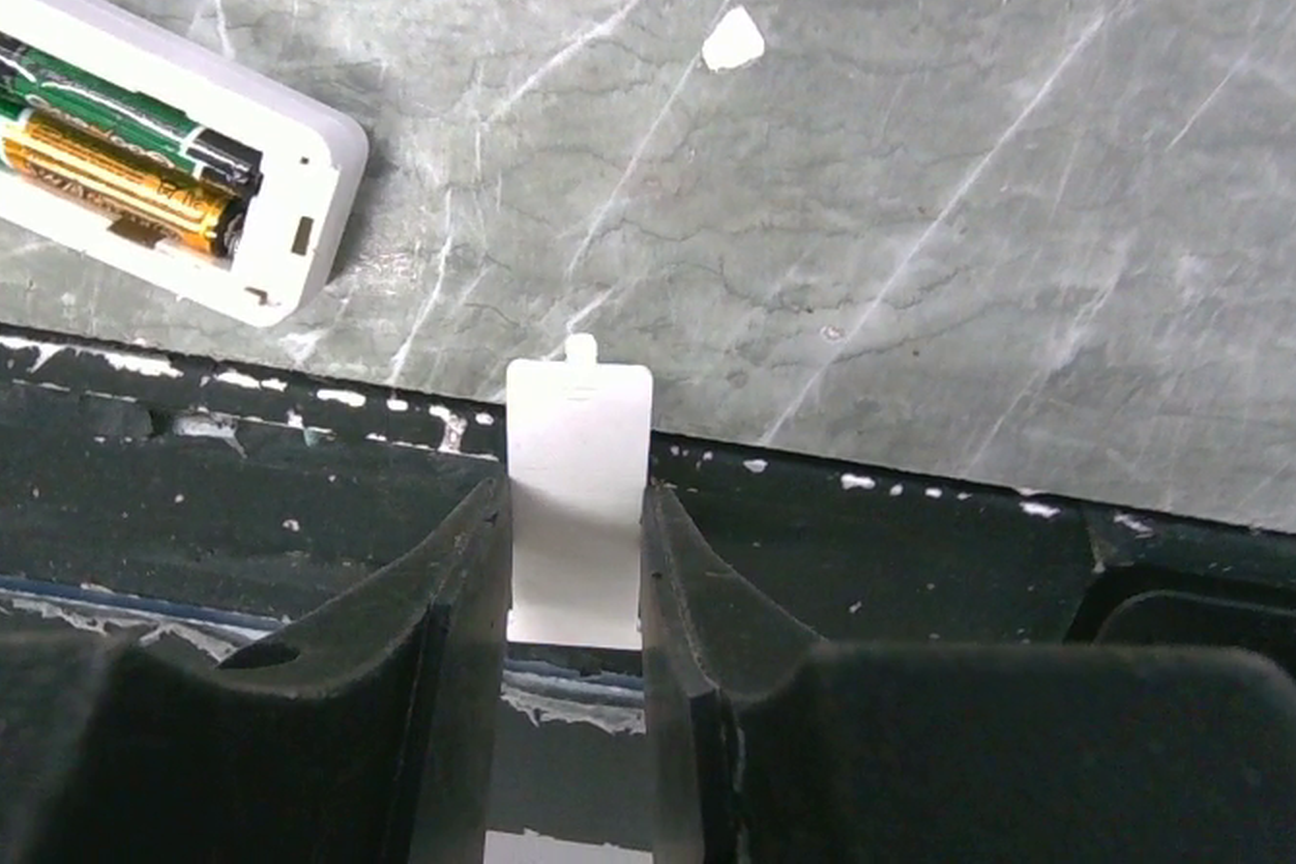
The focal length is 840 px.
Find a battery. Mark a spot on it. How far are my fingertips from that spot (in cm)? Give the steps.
Where the fingertips would meet: pixel (576, 502), depth ≈ 14.9 cm
Battery: pixel (163, 205), depth ≈ 13.3 cm
Forward = object depth − fingertip depth = 13.3 − 14.9 = -1.6 cm
Right of the fingertips ≈ -6.5 cm
Down from the fingertips ≈ -4.9 cm
Total distance = √(forward² + right² + down²) = √((-1.6)² + (-6.5)² + (-4.9)²) = 8.3 cm
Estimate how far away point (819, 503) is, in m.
0.172
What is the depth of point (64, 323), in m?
0.163
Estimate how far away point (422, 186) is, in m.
0.149
